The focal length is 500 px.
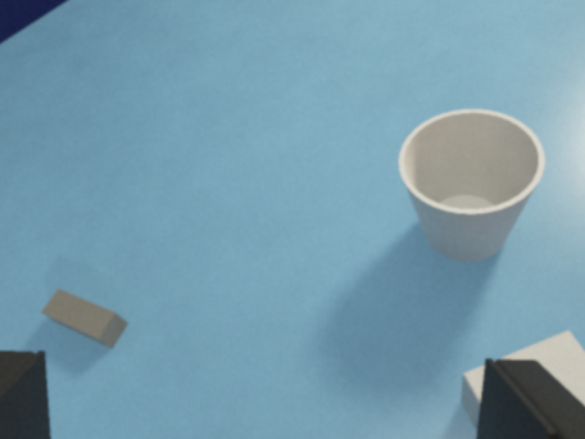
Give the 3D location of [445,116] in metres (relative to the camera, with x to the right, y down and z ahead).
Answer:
(0.106, -0.072, 0.349)

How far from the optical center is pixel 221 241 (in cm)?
43.7

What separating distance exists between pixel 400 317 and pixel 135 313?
0.215 metres

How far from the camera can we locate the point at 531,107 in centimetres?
43.9

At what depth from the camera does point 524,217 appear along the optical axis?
0.381 m

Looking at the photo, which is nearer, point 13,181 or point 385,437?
point 385,437

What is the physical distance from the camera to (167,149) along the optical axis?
0.523 meters

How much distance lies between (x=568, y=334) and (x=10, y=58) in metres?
0.777

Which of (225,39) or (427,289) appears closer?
(427,289)

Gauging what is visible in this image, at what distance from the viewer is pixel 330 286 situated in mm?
387

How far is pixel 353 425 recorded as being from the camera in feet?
1.071

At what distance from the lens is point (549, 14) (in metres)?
0.500

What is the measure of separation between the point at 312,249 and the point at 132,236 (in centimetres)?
17.4

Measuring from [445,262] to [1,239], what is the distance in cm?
43.1

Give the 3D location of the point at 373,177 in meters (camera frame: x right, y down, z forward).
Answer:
(0.071, -0.036, 0.437)

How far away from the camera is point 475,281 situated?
362 mm

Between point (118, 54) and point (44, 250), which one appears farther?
point (118, 54)

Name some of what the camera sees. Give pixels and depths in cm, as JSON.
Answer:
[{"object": "cup", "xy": [470, 179], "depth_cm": 38.7}, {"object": "block", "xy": [85, 317], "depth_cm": 39.9}]
